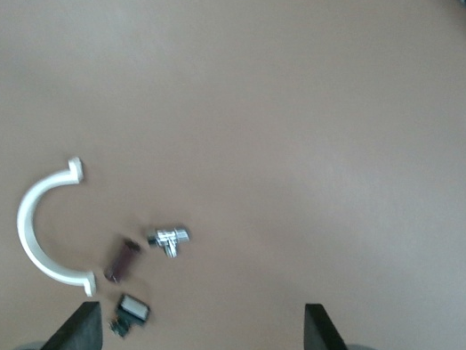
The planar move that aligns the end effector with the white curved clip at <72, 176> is 8 inches left and 2 inches up.
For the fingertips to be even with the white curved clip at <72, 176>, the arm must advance 12 inches.
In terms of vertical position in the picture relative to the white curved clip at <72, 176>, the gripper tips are further down.
